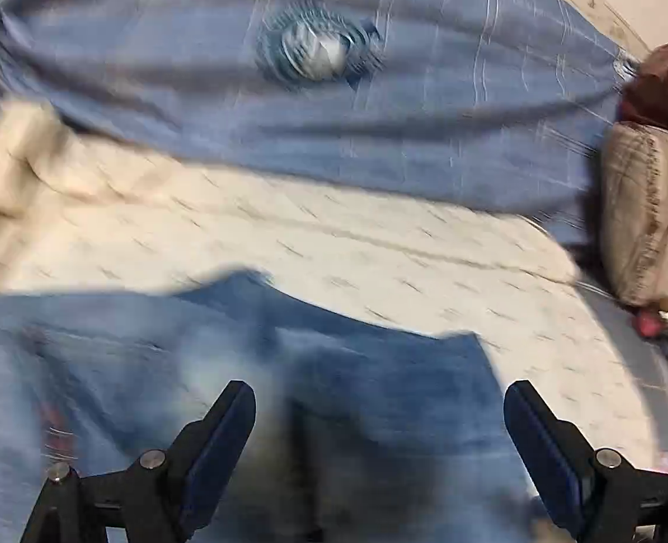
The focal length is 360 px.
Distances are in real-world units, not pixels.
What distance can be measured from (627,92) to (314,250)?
0.674 m

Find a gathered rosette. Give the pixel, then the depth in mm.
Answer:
(314, 49), 372 mm

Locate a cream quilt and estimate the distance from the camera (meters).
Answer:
(378, 249), 0.377 meters

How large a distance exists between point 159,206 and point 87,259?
0.326 ft

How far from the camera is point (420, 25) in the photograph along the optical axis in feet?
1.288

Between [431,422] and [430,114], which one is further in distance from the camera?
[430,114]

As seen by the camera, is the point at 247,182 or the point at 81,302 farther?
the point at 247,182

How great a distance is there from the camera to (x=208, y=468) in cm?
7.5

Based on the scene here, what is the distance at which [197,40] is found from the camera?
0.336 meters

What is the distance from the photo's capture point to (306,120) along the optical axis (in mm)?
408

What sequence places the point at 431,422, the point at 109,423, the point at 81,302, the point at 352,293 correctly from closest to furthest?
the point at 109,423 → the point at 81,302 → the point at 431,422 → the point at 352,293

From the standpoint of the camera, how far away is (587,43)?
16.51 inches

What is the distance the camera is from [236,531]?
155 mm

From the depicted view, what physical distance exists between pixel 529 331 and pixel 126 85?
1.743ft

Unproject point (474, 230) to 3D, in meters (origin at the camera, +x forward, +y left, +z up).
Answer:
(0.446, -0.184, 0.055)

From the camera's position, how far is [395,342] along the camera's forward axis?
28.1cm

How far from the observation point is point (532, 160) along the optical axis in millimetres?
491

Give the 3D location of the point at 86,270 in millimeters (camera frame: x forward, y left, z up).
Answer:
(254, 211, 3)

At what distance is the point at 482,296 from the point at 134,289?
0.338 meters
